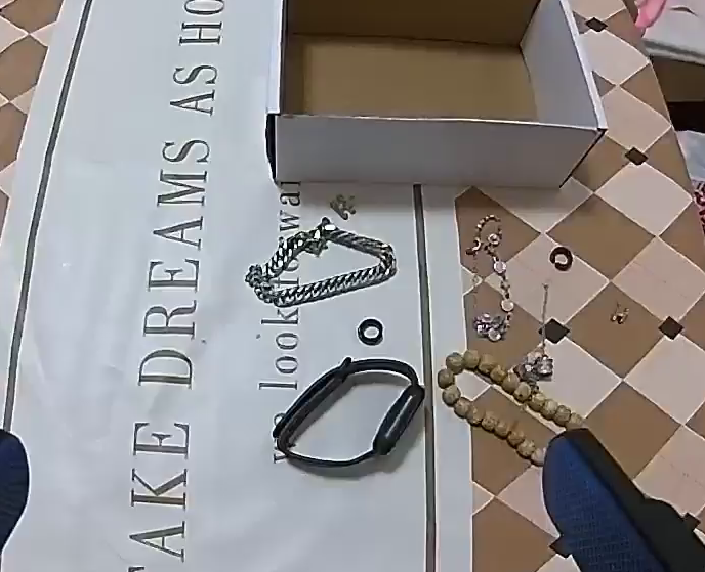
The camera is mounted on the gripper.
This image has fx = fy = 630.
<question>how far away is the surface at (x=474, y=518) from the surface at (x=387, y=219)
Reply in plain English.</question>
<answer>0.17 metres</answer>
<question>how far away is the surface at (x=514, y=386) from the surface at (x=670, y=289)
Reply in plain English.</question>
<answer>0.13 metres</answer>
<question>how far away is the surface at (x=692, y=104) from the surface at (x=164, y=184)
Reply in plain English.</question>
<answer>0.95 metres</answer>
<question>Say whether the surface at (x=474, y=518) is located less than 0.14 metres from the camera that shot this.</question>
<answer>No</answer>
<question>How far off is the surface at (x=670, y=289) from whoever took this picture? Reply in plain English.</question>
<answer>That's 0.37 metres.</answer>
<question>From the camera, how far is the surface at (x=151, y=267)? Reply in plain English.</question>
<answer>0.34 metres, roughly.</answer>
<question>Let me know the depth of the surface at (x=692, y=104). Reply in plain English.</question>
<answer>The surface at (x=692, y=104) sits about 0.94 metres away.</answer>
